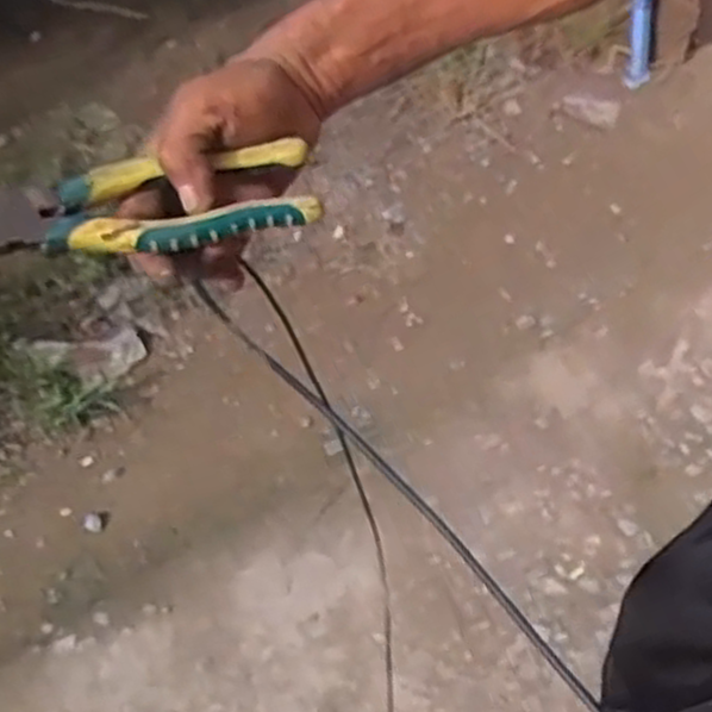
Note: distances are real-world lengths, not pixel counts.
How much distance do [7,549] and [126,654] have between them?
0.281 m

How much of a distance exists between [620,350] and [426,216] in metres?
0.489

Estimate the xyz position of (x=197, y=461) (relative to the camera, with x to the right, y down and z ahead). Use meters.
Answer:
(-0.279, 0.185, 1.638)

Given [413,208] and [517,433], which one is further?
[413,208]

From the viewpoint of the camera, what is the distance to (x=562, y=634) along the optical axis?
4.563 ft

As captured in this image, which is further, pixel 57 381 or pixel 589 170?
pixel 589 170

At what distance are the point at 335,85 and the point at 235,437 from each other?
1219 millimetres

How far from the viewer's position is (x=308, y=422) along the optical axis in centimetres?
168.7

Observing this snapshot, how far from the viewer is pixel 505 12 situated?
498 millimetres

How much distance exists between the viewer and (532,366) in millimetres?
1719

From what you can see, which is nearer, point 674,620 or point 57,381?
point 674,620

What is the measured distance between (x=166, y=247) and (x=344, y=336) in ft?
4.285

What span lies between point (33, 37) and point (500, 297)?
124.9 cm

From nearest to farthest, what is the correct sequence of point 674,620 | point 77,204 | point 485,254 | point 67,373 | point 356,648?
1. point 77,204
2. point 674,620
3. point 356,648
4. point 67,373
5. point 485,254

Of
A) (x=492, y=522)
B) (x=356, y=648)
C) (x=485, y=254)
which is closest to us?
(x=356, y=648)

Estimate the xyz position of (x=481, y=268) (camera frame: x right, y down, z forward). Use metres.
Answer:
(0.251, -0.175, 1.862)

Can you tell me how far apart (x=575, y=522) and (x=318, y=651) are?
46.5 centimetres

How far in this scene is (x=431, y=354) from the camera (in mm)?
1749

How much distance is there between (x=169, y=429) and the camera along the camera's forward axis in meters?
1.680

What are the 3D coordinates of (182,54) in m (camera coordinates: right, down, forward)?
(-0.392, -0.683, 2.124)

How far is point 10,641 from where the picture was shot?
4.783 feet

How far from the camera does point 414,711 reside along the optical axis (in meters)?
1.333

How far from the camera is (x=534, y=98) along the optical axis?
6.976 feet
